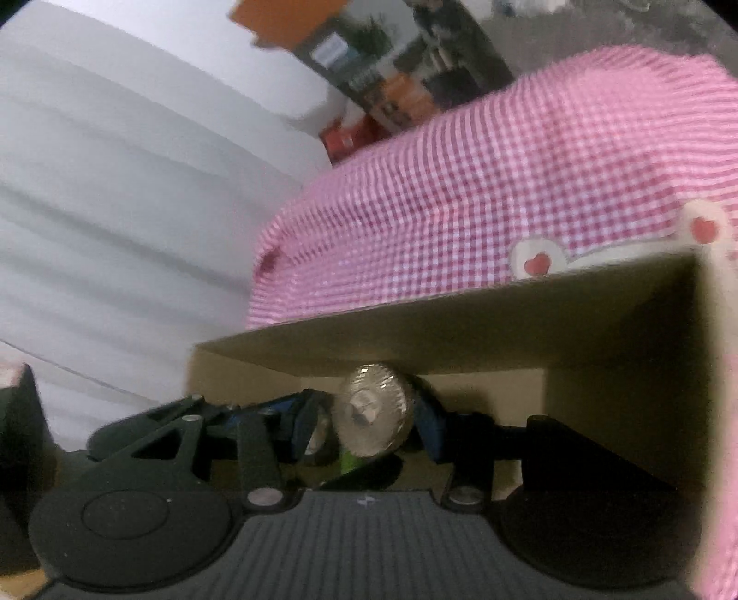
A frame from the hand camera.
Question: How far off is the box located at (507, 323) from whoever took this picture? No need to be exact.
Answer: Close to 0.12 m.

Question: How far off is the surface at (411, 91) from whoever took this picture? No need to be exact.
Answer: Close to 0.80 m.

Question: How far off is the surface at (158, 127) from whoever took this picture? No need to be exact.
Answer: Close to 0.92 m.

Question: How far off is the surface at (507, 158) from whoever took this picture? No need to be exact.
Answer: Close to 0.21 m.

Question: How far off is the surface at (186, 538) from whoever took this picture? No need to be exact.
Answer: Close to 0.04 m.

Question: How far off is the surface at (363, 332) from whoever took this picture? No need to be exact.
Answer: Close to 0.16 m.

